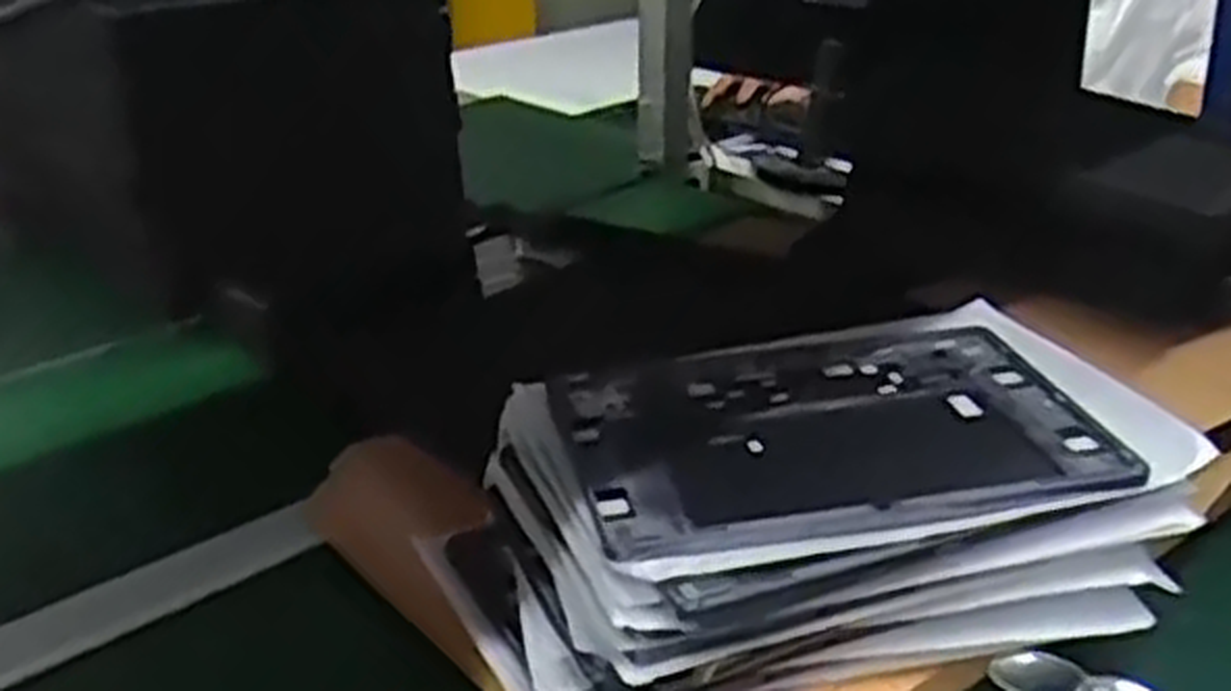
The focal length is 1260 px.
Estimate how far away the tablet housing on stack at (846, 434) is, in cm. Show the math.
Edge pixels: (592, 517), (1122, 442)
Actual span ≈ 26.4 cm
Apparent span = √((1122 - 592)² + (517 - 442)²) = 535 px
Distance = focal length × actual span / apparent span = 1260 × 26.4 / 535 = 62.2 cm
